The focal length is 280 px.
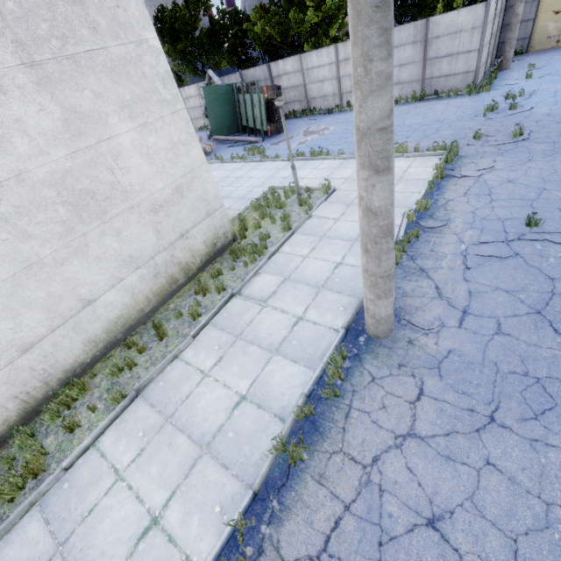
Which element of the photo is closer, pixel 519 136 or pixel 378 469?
pixel 378 469

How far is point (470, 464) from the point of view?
357cm

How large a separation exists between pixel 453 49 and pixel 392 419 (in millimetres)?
20407

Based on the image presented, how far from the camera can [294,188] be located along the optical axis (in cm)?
1094

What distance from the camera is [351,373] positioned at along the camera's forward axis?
16.0 ft

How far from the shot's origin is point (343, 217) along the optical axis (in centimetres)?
890

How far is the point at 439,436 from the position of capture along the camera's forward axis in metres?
3.87

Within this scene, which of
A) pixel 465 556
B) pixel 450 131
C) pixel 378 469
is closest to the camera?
pixel 465 556

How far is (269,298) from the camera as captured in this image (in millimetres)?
6855

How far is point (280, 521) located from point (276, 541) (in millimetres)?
195

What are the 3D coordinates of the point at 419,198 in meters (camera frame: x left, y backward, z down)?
(-4.16, -8.40, -2.45)

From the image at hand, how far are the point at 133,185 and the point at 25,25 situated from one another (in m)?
2.80

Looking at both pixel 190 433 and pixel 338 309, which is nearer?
pixel 190 433

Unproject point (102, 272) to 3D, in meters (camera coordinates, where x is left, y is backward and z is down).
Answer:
(3.96, -6.26, -0.19)

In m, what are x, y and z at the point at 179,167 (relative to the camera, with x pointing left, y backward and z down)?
(2.60, -7.20, -2.89)

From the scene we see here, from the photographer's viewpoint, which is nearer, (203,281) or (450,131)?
(203,281)

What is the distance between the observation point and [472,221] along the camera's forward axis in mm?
7215

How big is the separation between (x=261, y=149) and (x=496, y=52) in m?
19.7

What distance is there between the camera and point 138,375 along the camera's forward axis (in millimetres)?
6000

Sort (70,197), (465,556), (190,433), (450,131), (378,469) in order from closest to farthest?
(465,556)
(378,469)
(190,433)
(70,197)
(450,131)

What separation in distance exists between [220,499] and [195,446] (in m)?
0.91

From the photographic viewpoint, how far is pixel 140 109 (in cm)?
618

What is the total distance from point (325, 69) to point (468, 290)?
67.5ft
